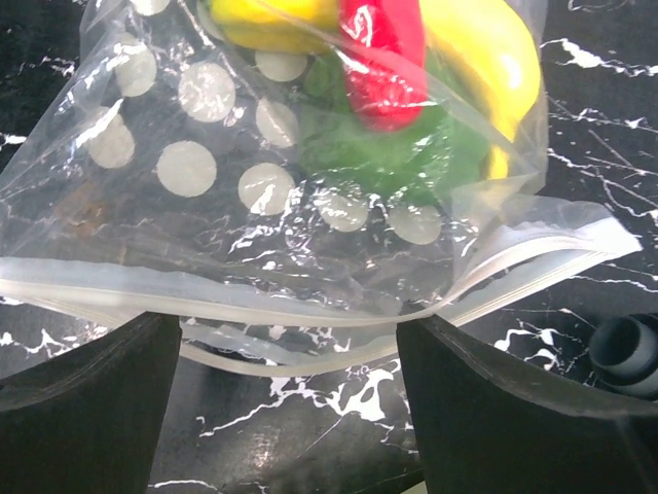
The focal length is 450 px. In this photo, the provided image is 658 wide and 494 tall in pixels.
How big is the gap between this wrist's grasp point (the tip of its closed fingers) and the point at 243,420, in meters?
0.105

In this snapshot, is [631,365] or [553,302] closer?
[631,365]

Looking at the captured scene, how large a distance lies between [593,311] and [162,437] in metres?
0.253

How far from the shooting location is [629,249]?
162mm

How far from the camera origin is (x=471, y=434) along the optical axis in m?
0.089

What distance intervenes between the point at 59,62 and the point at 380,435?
0.259 metres

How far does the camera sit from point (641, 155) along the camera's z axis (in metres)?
0.293

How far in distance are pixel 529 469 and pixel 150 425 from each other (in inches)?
3.62

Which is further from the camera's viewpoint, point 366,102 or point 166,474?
point 166,474

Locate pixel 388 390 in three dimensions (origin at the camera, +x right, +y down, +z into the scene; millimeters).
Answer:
(31, 77, 242)

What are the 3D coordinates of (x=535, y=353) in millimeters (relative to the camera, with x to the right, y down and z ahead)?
(117, 61, 264)

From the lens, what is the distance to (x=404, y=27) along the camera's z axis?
0.505 feet

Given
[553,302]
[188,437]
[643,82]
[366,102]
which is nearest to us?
[366,102]

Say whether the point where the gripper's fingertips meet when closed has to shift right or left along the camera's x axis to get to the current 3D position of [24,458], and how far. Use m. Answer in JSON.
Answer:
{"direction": "left", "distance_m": 0.024}

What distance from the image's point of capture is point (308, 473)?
0.749 feet

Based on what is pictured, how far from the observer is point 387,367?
9.57 inches

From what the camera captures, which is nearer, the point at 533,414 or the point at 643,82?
the point at 533,414

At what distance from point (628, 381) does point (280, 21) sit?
9.40 inches

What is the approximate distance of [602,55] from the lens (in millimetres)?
294

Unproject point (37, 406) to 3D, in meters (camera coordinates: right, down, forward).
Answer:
(-0.044, 0.024, 0.063)

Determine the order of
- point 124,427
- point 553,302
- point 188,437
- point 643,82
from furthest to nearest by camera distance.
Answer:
point 643,82 → point 553,302 → point 188,437 → point 124,427

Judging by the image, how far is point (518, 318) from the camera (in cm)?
26.3

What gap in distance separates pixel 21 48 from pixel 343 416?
25.4 cm

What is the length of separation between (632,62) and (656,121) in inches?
1.61

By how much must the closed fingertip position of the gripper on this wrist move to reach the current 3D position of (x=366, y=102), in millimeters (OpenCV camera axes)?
(33, -70, 10)

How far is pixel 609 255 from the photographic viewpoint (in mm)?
158

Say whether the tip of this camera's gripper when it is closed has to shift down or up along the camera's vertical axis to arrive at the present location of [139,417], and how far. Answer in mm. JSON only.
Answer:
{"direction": "down", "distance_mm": 23}
